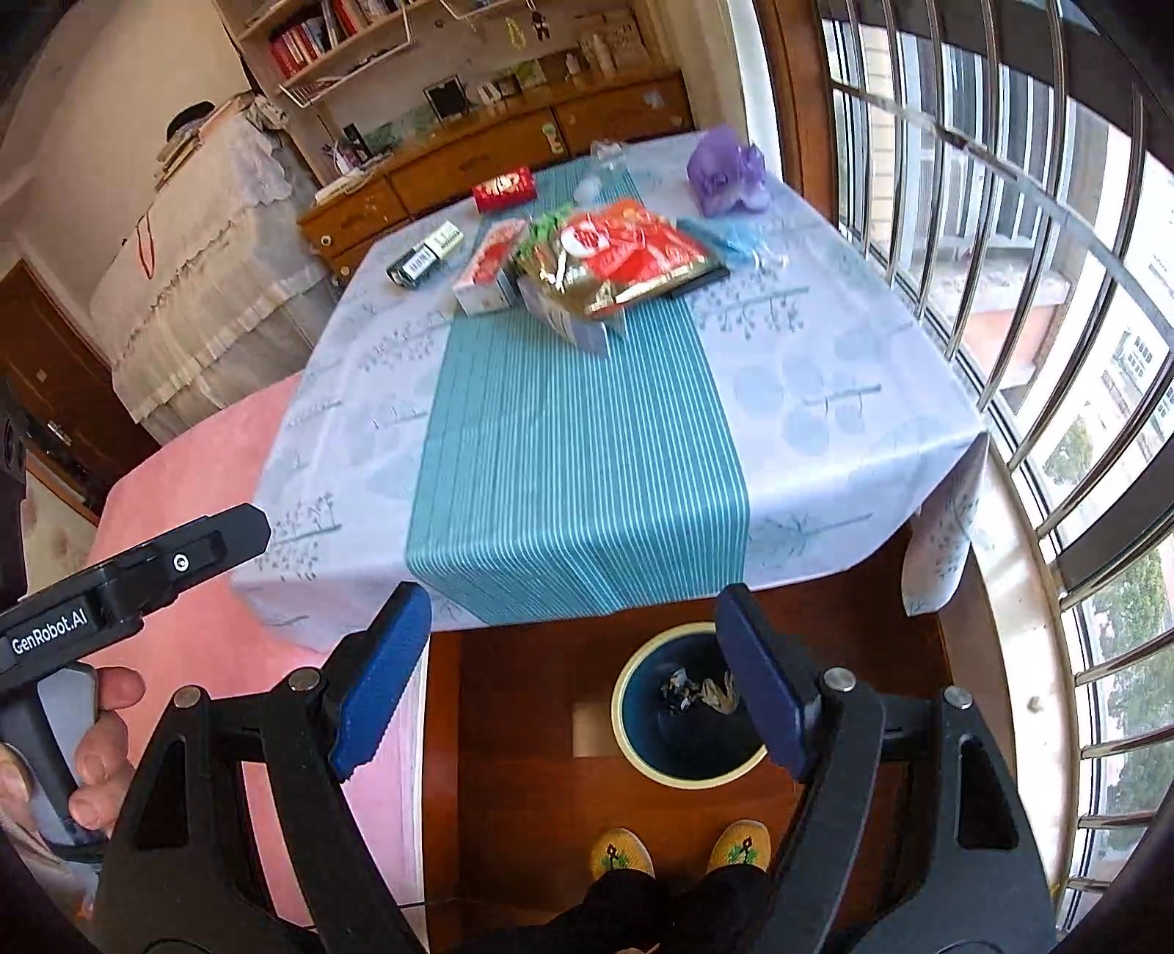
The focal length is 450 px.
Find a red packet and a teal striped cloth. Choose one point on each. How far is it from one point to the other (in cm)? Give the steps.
Red packet: at (515, 187), depth: about 56.2 cm
Teal striped cloth: at (580, 485), depth: about 27.9 cm
Gap in the image plane: about 42.0 cm
Depth gap = 56.2 - 27.9 = 28.3 cm
Total distance = sqrt(gap in the image plane^2 + depth gap^2) = sqrt(42.0^2 + 28.3^2) = 50.6 cm
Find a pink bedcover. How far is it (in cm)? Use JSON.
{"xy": [234, 667], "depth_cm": 46.2}
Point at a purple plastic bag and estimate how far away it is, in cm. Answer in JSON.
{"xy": [727, 173], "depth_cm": 42.2}
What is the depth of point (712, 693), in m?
0.679
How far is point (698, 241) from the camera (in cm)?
35.4
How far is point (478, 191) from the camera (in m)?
0.567
